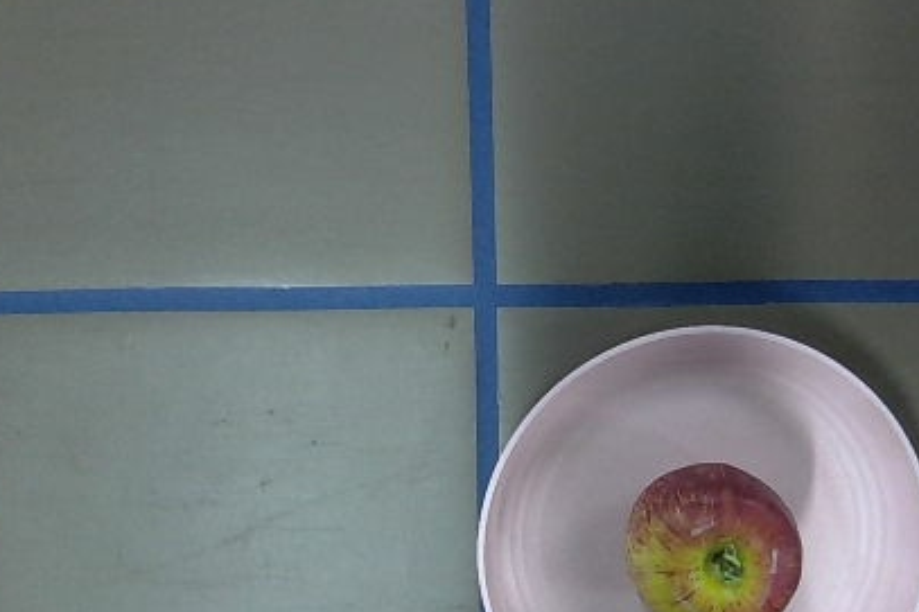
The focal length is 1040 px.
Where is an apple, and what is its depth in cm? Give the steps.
Pixel: (712, 540)
Opposite edges: (626, 552), (800, 552)
Size in pixels = 800 - 626 = 174 px
Physical size: about 6.9 cm
Depth = focal length * physical size / size in pixels = 1040 * 6.9 / 174 = 41.2 cm
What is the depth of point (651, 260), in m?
0.460
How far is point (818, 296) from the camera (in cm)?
46.4
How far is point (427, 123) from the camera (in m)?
0.447
